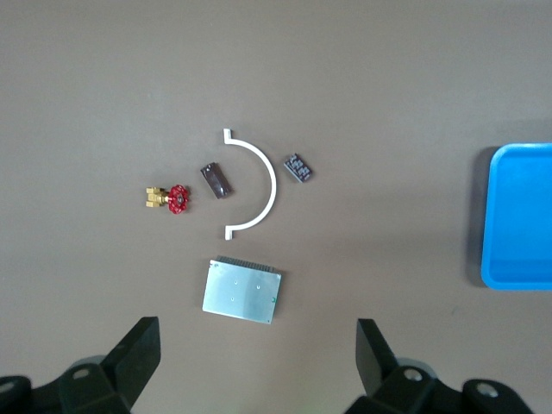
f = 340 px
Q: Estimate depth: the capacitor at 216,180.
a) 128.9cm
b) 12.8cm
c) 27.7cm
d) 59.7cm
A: d
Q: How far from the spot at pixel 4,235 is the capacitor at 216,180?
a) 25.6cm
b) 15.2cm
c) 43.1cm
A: c
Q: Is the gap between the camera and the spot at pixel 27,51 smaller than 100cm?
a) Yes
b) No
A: a
